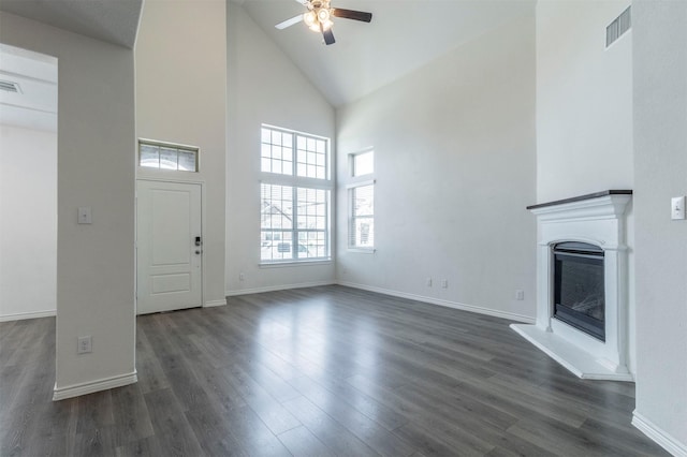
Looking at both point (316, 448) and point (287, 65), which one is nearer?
point (316, 448)

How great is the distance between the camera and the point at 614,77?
277 cm

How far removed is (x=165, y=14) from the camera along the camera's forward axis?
4.73 metres

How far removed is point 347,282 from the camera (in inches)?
275

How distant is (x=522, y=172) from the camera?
4.21 m

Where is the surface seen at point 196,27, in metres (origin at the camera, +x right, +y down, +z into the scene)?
(-2.24, -3.07, 5.00)

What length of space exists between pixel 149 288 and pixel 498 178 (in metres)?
5.06

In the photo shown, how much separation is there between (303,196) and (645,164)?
18.5 feet

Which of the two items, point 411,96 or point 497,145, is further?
point 411,96

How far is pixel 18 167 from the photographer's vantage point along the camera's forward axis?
4184 mm

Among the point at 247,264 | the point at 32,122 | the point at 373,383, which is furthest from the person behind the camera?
the point at 247,264

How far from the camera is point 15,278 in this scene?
166 inches

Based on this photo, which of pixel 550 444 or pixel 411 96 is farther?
pixel 411 96

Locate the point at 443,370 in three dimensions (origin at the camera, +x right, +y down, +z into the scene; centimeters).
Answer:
(82, 116, 268)

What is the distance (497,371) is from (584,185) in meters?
1.95

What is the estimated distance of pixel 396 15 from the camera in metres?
4.87

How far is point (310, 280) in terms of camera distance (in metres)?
6.87

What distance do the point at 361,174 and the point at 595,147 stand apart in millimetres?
4293

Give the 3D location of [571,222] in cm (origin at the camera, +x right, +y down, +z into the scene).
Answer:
(225, -6, 323)

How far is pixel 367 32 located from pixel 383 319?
4.53 metres

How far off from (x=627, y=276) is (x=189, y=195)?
204 inches

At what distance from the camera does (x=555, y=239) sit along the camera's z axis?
3.50m

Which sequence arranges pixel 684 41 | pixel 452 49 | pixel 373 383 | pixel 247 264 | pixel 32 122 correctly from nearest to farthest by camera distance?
pixel 684 41, pixel 373 383, pixel 32 122, pixel 452 49, pixel 247 264
